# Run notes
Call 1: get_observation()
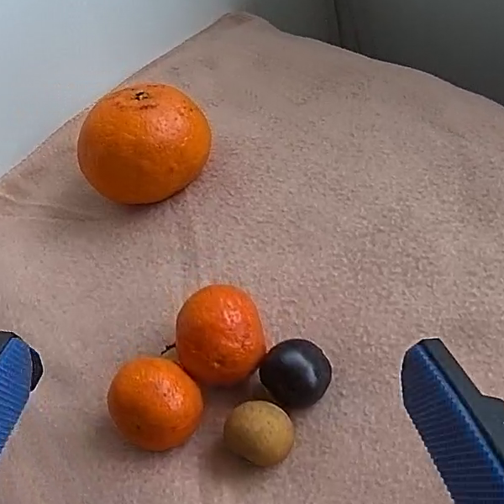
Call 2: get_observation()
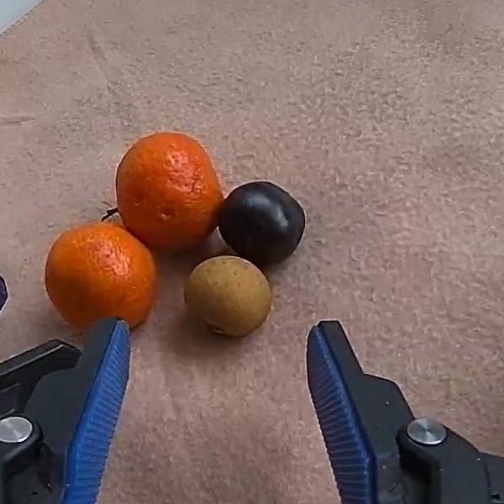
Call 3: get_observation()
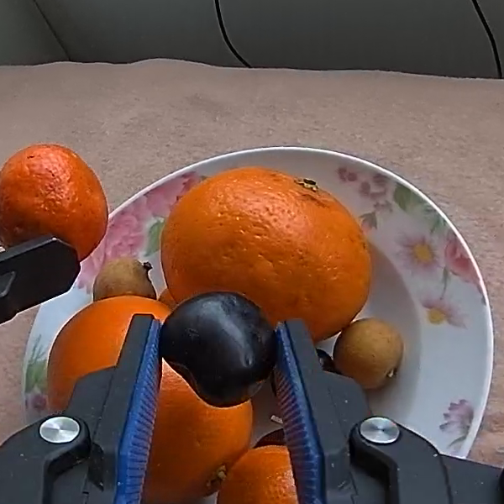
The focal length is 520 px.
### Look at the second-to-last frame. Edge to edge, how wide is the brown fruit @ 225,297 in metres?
0.026 m

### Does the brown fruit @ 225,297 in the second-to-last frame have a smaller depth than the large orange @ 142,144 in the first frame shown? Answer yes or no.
yes

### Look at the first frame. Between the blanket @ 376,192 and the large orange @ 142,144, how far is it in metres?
0.119 m

